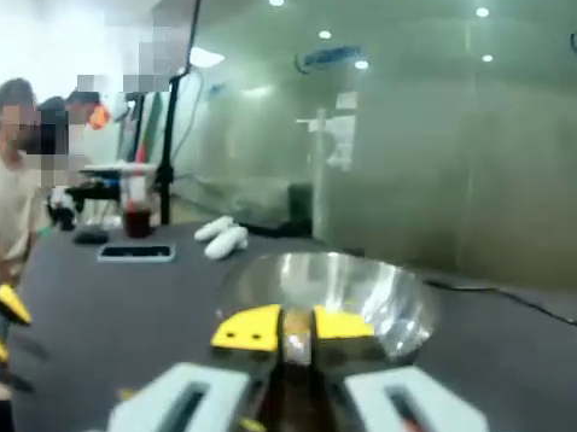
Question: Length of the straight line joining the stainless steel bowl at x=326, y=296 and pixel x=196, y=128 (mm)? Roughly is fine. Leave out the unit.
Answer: 1209

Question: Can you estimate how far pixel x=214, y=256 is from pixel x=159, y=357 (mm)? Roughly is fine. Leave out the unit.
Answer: 296

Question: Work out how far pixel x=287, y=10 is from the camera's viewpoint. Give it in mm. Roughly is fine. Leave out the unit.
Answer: 710

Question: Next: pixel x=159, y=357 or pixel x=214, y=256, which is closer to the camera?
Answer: pixel x=159, y=357

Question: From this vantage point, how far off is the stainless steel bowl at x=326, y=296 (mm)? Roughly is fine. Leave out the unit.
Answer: 265

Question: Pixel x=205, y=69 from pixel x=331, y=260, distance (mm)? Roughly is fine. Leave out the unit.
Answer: 1251

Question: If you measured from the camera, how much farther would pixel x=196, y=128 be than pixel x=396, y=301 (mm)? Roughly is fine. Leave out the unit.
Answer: 989

